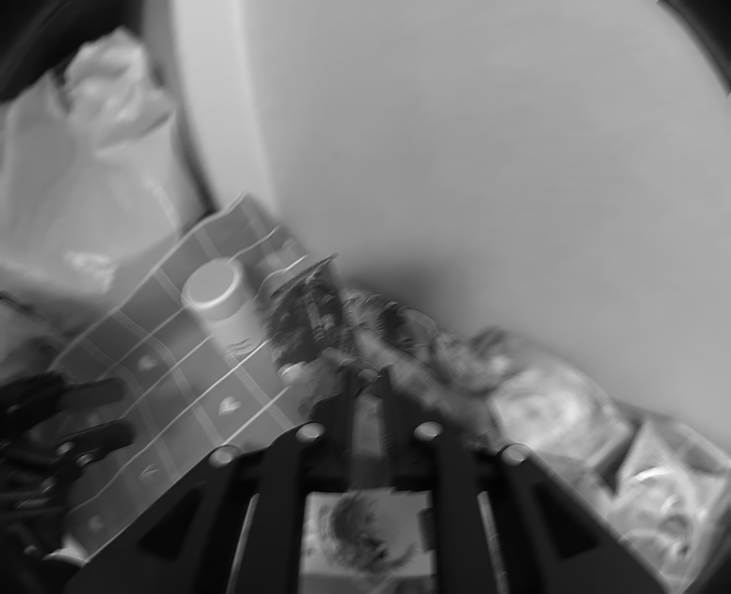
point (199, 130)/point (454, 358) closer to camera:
point (454, 358)
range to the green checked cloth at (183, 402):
0.190 m
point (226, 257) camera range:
0.249 m
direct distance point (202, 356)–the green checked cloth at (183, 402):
0.047 m
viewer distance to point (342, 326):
0.153 m
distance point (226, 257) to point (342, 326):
0.167 m
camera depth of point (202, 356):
0.219 m
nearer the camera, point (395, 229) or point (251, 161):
point (395, 229)
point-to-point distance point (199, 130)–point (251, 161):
0.068 m
